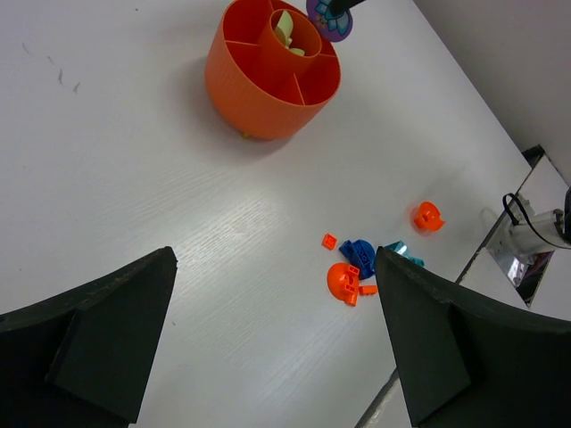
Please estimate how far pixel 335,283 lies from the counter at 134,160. Close to 265 millimeters.
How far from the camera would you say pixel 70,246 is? Estimated at 308 millimeters.
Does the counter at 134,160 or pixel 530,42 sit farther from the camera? Pixel 530,42 is farther.
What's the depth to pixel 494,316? I'd say 74 millimeters.
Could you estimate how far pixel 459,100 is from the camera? 724 millimeters or so.
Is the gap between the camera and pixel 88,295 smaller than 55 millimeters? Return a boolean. False
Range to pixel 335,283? Approximately 421 millimeters.
